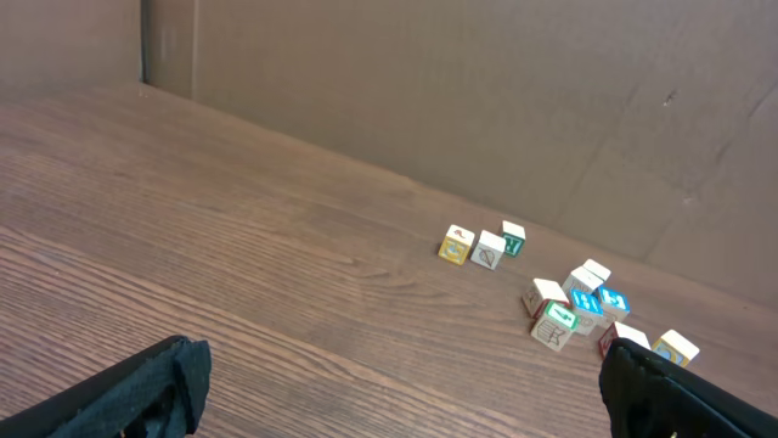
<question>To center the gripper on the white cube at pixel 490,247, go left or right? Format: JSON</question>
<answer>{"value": "right"}</answer>
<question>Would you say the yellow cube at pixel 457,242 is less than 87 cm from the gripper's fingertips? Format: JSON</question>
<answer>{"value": true}</answer>
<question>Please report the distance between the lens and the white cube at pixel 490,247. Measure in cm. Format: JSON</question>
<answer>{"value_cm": 45.5}</answer>
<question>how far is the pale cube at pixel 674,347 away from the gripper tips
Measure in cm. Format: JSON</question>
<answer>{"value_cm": 41.4}</answer>
